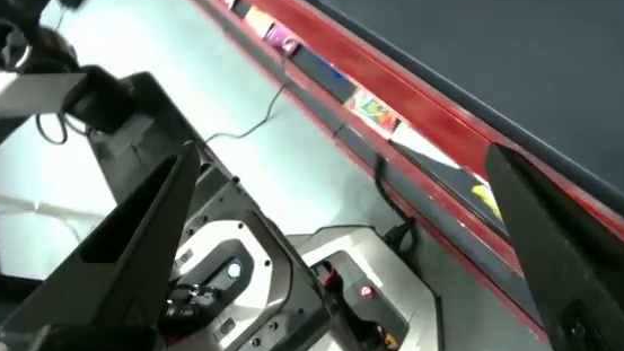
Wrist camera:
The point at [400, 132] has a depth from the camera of 68.2 cm.
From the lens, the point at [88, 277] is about 7.5 cm away.
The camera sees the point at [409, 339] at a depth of 90.4 cm.
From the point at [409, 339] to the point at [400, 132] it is 53.0 cm.
